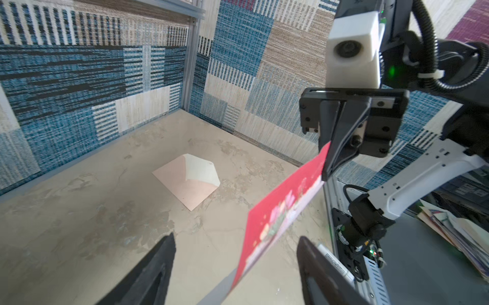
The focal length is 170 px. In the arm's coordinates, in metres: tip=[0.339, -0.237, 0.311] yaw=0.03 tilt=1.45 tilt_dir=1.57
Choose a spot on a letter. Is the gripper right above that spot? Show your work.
Letter: at (280, 216)
Going straight down, the gripper lands at: (233, 246)
Gap right in the picture ≈ 0.024 m
Gap up in the picture ≈ 0.011 m
Picture right, in the arm's axes = (cos(yaw), sin(yaw)) = (cos(0.03), sin(0.03)) = (1.000, 0.030)
Picture up, in the arm's axes = (-sin(yaw), cos(yaw)) = (-0.030, 1.000)
Move = gap right · picture right + gap up · picture up = 0.024 · (1.000, 0.030) + 0.011 · (-0.030, 1.000) = (0.024, 0.012) m
Goal = tip + move = (0.339, -0.237) + (0.024, 0.012) = (0.363, -0.225) m
Distance to move = √(0.024² + 0.012²) = 0.027 m
Lined up (within 0.02 m)? 0.027 ≥ 0.02, so no
